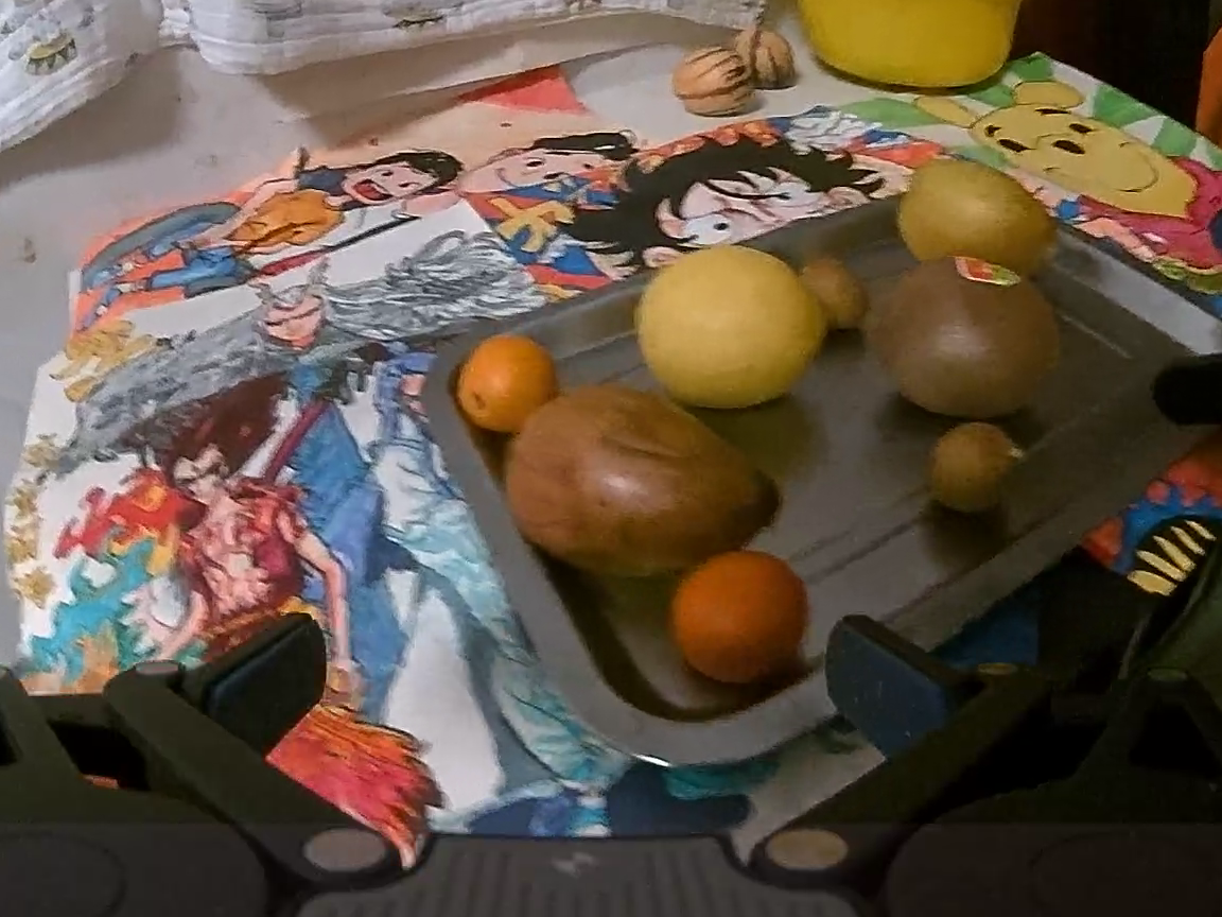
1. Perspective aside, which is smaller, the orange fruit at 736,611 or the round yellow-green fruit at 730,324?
The orange fruit
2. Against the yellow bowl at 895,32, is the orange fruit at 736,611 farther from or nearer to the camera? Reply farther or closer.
Closer
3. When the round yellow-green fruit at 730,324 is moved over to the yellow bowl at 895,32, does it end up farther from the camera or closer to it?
Farther
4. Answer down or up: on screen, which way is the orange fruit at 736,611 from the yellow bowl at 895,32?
Down
